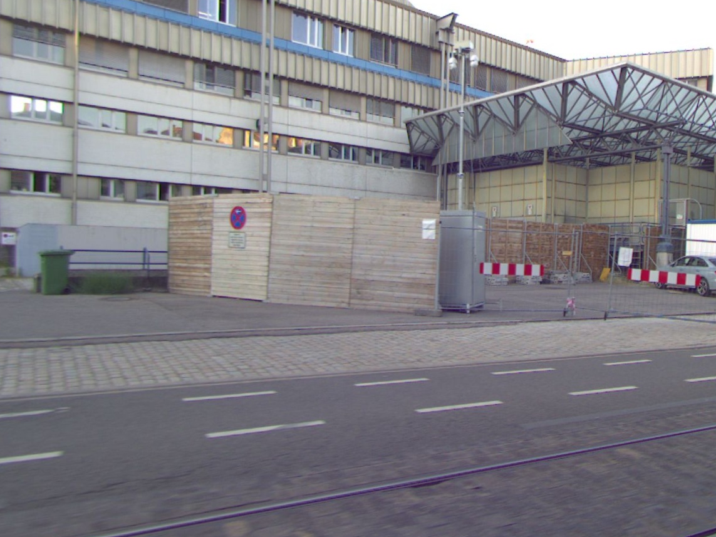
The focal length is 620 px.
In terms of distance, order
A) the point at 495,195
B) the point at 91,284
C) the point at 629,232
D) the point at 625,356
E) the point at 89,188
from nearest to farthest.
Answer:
the point at 625,356 < the point at 91,284 < the point at 629,232 < the point at 89,188 < the point at 495,195

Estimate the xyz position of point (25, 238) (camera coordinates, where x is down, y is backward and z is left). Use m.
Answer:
(-0.87, -19.97, 9.74)

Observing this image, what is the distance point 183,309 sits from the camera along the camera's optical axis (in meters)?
13.1

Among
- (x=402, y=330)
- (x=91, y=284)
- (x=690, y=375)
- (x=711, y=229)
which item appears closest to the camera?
(x=690, y=375)

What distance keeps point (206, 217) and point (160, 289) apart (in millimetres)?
2596

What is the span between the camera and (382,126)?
1467 inches

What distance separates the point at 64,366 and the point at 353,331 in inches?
184

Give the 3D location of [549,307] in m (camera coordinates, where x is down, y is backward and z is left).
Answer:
(0.96, -15.07, -4.84)

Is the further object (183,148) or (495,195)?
(495,195)

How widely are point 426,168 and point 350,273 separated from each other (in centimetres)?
2647

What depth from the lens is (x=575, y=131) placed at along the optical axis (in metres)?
32.5

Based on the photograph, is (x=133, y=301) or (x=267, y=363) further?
(x=133, y=301)

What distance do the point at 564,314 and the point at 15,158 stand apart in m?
24.0

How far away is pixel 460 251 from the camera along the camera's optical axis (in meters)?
14.4

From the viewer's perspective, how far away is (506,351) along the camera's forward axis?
9.87m

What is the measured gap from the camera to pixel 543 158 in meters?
31.8

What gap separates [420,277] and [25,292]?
29.4 feet

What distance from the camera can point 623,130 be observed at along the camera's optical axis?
92.4 feet

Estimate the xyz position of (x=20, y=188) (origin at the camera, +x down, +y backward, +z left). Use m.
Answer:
(-3.28, -28.33, 14.03)

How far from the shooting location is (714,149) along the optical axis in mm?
33006

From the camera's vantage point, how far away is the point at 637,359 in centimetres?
909

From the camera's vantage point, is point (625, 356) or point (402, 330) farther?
point (402, 330)

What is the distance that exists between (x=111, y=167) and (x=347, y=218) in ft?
62.5
